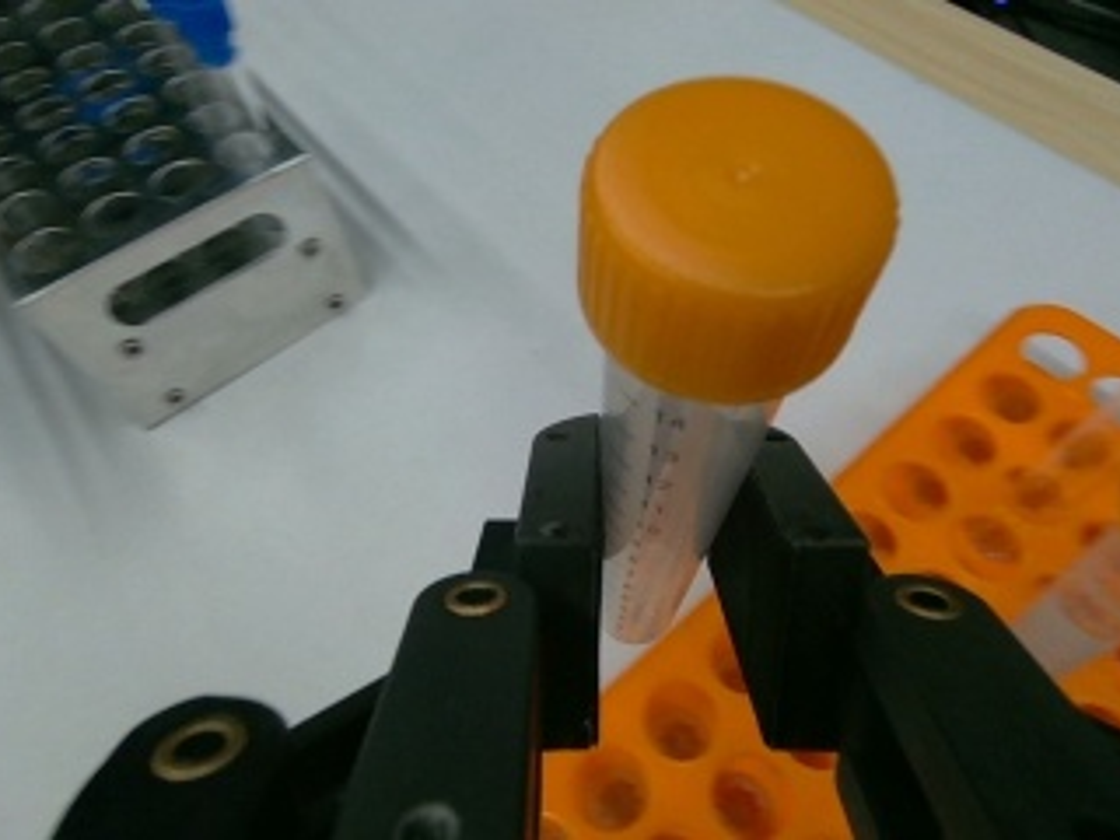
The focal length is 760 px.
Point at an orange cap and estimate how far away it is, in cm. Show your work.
Location: (736, 187)
Edge pixels: (649, 383), (795, 92)
Span in pixels = √((795 - 649)² + (383 - 92)²) = 326 px
Actual span ≈ 2.2 cm
Depth = focal length · actual span / span in pixels = 760 · 2.2 / 326 = 5.1 cm
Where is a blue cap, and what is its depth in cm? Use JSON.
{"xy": [218, 47], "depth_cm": 23.1}
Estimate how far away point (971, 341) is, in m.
0.287
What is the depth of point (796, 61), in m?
0.384
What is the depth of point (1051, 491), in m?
0.200
